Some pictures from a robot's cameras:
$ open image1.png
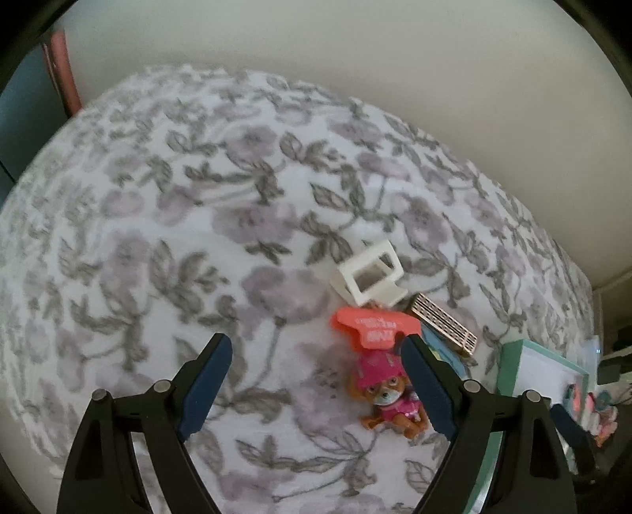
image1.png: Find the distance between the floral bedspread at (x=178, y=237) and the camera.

About 7.5 inches.

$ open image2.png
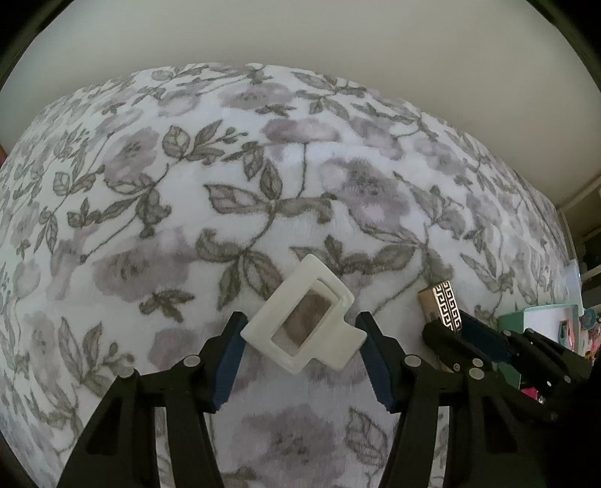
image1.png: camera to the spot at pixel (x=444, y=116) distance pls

I'd estimate 11.7 inches.

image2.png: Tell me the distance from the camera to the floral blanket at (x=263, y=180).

Roughly 6.1 inches.

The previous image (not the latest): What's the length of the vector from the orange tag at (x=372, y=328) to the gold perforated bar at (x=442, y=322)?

About 2.9 inches apart.

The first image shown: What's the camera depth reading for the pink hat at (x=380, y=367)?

It's 5.9 inches away.

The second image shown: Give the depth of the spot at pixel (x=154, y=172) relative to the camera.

5.8 inches.

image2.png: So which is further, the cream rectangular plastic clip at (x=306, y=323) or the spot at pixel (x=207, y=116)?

The spot at pixel (x=207, y=116).

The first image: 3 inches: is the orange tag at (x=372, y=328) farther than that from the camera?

yes

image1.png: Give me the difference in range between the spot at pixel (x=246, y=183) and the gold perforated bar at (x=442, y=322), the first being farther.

About 1.5 inches further away.

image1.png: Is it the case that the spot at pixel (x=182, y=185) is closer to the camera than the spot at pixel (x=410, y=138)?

yes

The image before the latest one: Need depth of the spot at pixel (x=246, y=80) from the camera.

It's about 12.1 inches away.

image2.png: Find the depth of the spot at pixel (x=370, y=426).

That's 4.4 inches.

